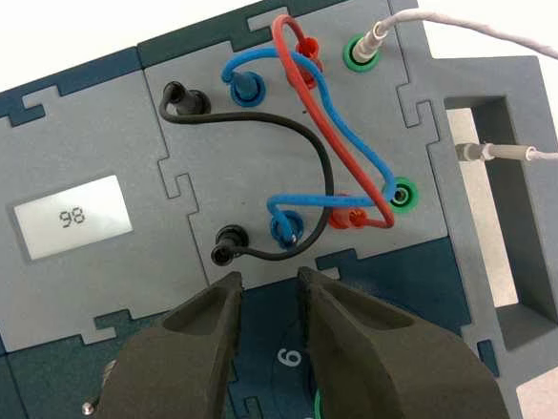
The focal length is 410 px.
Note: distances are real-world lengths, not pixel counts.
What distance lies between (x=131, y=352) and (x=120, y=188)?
10.5 centimetres

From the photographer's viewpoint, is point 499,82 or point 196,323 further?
point 499,82

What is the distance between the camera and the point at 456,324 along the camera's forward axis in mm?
168

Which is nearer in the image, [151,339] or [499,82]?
[151,339]

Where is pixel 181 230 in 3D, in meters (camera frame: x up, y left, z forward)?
(-0.009, 0.040, 0.166)

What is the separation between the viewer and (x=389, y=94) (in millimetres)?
160

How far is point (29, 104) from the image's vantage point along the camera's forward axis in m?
0.160

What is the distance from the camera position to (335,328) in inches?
3.98

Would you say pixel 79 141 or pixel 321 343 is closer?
pixel 321 343

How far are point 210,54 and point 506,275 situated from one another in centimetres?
17.9

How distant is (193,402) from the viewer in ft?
0.222

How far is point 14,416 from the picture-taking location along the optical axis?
0.173 meters

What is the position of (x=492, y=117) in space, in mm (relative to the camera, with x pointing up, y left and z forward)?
(37, -85, 168)

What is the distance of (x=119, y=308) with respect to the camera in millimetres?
169

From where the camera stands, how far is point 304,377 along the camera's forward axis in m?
0.170

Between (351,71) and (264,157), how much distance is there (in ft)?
0.155

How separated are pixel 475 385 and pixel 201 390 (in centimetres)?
4.9
